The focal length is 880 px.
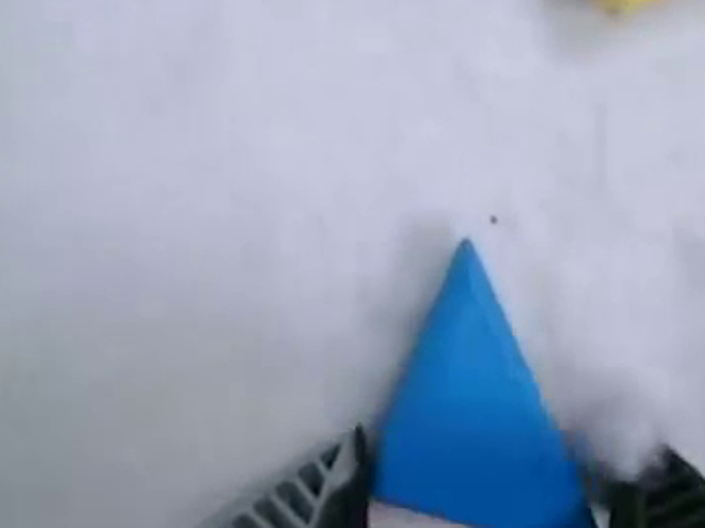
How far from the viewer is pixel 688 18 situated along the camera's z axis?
0.10 m

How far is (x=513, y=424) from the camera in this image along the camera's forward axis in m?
0.11

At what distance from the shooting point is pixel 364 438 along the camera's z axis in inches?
4.58

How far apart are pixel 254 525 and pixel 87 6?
0.06m

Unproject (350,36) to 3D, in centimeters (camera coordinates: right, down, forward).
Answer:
(0.0, -2.6, 10.2)

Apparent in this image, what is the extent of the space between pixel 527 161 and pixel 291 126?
28mm

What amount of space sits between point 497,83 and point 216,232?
0.125ft

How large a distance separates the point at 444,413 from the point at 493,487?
0.039 feet

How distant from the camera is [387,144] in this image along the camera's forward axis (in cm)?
10.6

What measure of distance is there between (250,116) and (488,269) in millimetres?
34

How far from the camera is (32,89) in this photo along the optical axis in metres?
0.11

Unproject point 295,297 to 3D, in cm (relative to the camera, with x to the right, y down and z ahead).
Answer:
(-0.7, 0.4, 11.2)

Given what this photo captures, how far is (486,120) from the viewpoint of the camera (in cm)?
10.4

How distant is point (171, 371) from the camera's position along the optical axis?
4.58 inches

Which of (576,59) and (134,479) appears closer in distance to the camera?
(576,59)

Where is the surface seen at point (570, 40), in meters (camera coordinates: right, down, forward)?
(0.025, -0.025, 0.101)

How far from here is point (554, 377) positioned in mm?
113

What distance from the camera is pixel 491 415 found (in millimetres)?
108
